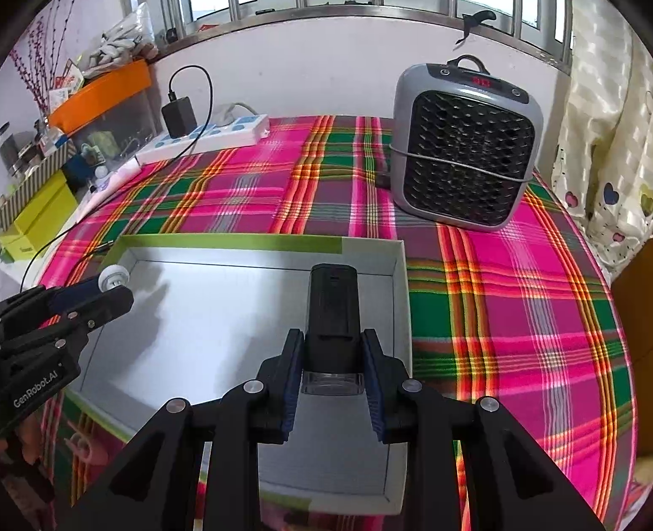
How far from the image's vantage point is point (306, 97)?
441 mm

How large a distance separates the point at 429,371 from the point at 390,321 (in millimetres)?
40

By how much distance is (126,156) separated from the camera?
1.341 feet

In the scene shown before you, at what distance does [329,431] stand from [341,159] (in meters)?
0.275

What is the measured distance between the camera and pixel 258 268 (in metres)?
0.189

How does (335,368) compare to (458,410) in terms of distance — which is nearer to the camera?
(458,410)

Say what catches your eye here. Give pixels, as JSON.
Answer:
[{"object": "open box", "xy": [398, 293]}]

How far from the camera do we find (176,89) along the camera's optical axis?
1.392 ft

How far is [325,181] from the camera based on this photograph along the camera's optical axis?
0.259 m

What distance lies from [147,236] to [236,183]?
4.91 inches

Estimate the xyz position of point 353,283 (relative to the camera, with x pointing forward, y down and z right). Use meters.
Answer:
(0.131, 0.009, 0.014)

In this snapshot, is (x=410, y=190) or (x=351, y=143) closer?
(x=410, y=190)

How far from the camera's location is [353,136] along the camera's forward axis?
0.336 meters

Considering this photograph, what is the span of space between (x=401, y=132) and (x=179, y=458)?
211 millimetres

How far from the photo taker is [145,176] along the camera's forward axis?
1.086 ft

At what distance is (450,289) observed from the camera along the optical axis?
0.557 feet

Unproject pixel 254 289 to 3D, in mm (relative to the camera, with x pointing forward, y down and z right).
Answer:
(178, 17, -51)

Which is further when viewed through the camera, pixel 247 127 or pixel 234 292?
pixel 247 127
